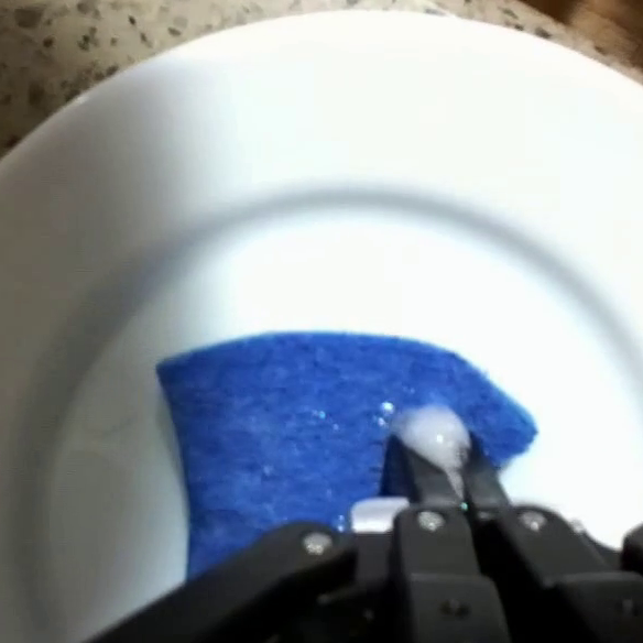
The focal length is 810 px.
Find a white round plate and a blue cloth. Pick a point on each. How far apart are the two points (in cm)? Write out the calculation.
White round plate: at (346, 99), depth ≈ 16.6 cm
Blue cloth: at (279, 440), depth ≈ 17.3 cm
Offset in the image plane ≈ 7.2 cm
Depth offset = 17.3 − 16.6 = 0.7 cm
Total distance = √(offset in the image plane² + depth offset²) = √(7.2² + 0.7²) = 7.2 cm
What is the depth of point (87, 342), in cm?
17.6
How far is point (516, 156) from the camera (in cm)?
16.9
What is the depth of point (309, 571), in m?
0.11
